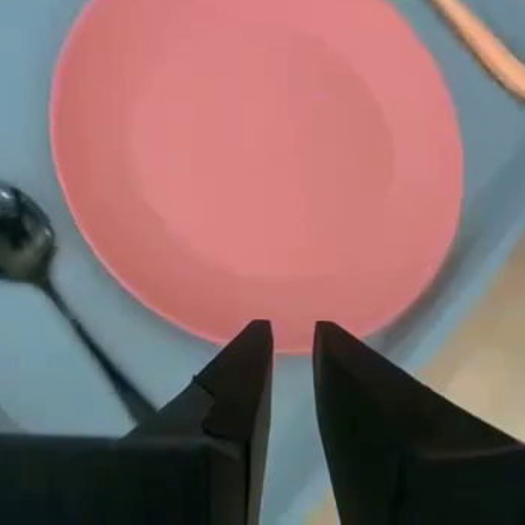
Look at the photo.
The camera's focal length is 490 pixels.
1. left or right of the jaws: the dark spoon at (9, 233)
Left.
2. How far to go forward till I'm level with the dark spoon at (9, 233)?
13.9 centimetres.
